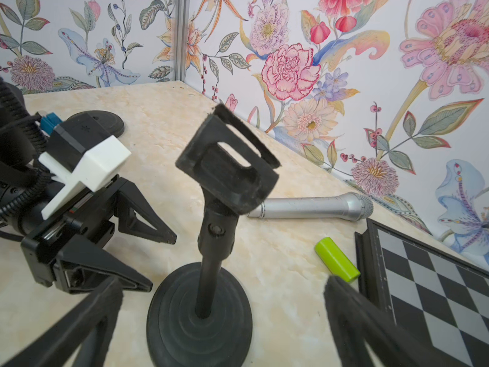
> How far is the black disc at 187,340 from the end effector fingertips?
14 cm
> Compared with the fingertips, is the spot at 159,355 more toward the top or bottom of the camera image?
bottom
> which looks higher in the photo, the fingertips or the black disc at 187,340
the fingertips
